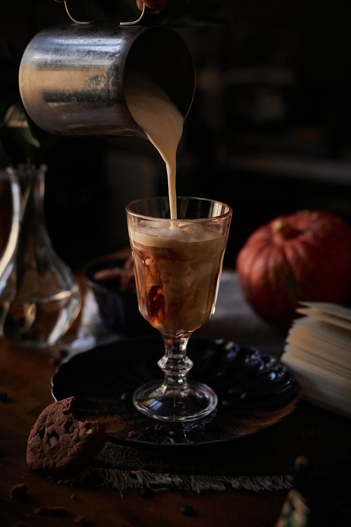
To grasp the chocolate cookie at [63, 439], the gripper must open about 5.6 centimetres.
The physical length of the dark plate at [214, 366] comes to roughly 19.8 centimetres.
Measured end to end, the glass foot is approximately 6.6 centimetres.
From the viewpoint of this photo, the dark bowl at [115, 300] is 84.6 centimetres away.
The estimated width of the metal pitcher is 8.3 centimetres.
